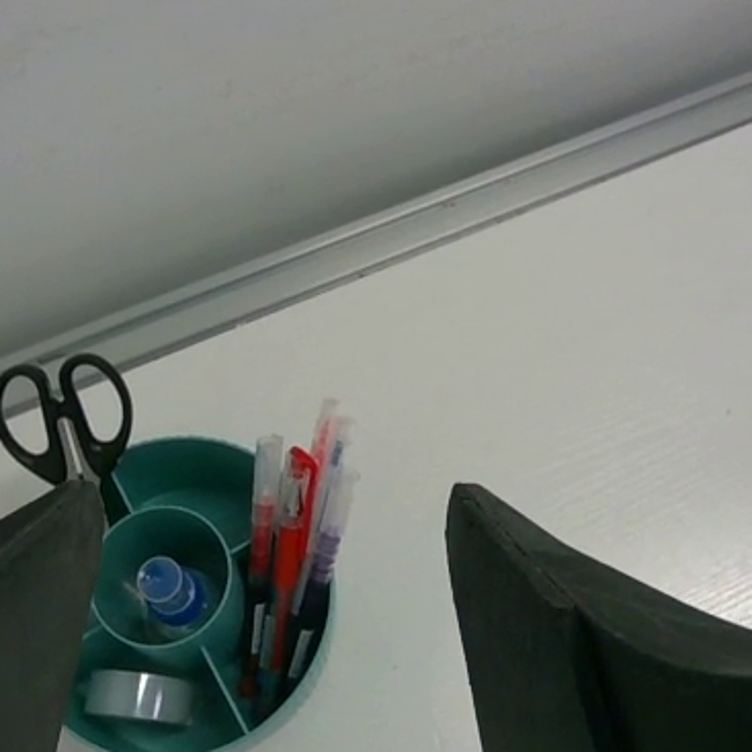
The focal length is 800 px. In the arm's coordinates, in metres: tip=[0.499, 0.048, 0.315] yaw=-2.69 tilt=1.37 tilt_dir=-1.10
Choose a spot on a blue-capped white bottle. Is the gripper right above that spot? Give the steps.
Blue-capped white bottle: pixel (175, 593)
Spot straight below the gripper: (333, 713)
Gap right in the image ~ -0.053 m
Gap up in the image ~ 0.024 m
Image right, in the arm's axes = (cos(yaw), sin(yaw)) = (cos(-2.69), sin(-2.69)) = (-0.900, -0.436)
Image up, in the arm's axes = (-sin(yaw), cos(yaw)) = (0.436, -0.900)
Move = gap right * image right + gap up * image up = -0.053 * (-0.900, -0.436) + 0.024 * (0.436, -0.900) = (0.058, 0.002) m
Target = tip + move = (0.499, 0.048) + (0.058, 0.002) = (0.557, 0.050) m
Distance to move = sqrt(0.058**2 + 0.002**2) = 0.058 m
Lined up (within 0.02 m)? 0.058 >= 0.02, so no
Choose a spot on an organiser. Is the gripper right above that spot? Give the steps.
Organiser: pixel (187, 511)
Spot straight below the gripper: (333, 713)
Gap right in the image ~ -0.059 m
Gap up in the image ~ 0.070 m
Image right, in the arm's axes = (cos(yaw), sin(yaw)) = (cos(-2.69), sin(-2.69)) = (-0.900, -0.436)
Image up, in the arm's axes = (-sin(yaw), cos(yaw)) = (0.436, -0.900)
Move = gap right * image right + gap up * image up = -0.059 * (-0.900, -0.436) + 0.070 * (0.436, -0.900) = (0.084, -0.037) m
Target = tip + move = (0.499, 0.048) + (0.084, -0.037) = (0.583, 0.011) m
Distance to move = sqrt(0.084**2 + (-0.037)**2) = 0.092 m
Lined up (within 0.02 m)? 0.092 >= 0.02, so no
